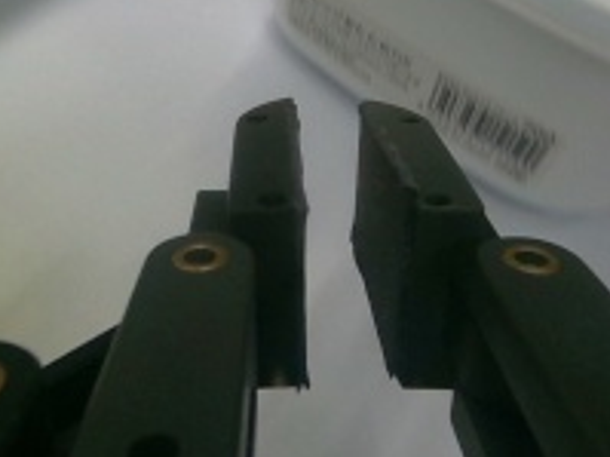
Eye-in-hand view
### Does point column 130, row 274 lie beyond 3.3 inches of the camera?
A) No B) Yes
B)

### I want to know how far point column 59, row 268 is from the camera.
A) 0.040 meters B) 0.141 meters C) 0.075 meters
B)

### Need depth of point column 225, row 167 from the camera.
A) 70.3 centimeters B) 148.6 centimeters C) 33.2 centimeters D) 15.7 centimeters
D)

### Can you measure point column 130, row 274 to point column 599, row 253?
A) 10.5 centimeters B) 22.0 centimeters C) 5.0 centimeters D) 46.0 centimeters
A)

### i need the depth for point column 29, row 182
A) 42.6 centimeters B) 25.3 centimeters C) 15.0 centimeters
C)

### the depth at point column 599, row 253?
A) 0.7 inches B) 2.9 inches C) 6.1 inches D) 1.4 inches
C)

